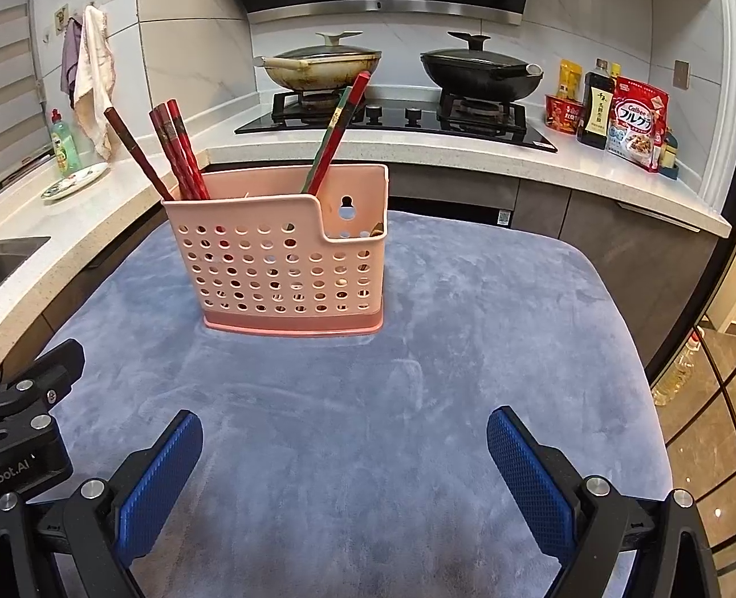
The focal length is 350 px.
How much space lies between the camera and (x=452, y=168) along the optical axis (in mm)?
655

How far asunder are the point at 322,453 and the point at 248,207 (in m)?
0.192

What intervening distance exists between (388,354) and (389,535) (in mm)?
162

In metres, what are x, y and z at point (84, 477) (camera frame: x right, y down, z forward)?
(-0.240, 0.150, 0.198)

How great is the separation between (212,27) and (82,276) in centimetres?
85.5

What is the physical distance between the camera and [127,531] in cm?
5.5

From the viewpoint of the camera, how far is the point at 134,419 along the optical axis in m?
0.250

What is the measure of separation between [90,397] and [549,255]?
590 millimetres

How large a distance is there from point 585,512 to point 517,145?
786mm

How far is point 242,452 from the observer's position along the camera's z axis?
0.788 feet

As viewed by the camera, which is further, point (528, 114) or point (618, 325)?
point (528, 114)

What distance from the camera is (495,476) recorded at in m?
0.229

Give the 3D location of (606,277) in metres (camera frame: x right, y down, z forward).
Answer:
(0.594, -0.059, 0.733)

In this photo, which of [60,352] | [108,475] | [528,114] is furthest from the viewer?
[528,114]

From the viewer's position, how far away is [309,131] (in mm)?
722

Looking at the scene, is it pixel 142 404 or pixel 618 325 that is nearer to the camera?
pixel 142 404

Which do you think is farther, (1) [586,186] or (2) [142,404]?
(1) [586,186]

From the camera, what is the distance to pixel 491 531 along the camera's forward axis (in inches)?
7.74

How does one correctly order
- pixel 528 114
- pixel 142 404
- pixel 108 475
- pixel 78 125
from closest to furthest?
pixel 108 475
pixel 142 404
pixel 78 125
pixel 528 114

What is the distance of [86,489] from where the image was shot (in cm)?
5.8

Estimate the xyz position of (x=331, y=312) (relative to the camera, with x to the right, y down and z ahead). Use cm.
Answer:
(-3.3, 1.2, 32.2)

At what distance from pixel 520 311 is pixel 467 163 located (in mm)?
385

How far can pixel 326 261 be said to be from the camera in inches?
11.10
